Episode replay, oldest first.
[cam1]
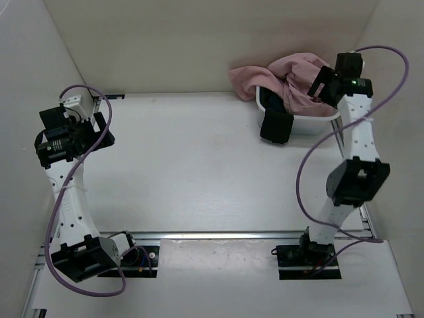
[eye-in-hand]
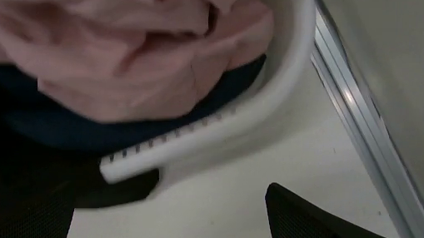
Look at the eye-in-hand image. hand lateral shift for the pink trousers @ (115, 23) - 1.4 inches to the left
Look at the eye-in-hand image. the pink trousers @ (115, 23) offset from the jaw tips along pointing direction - 4.1 inches
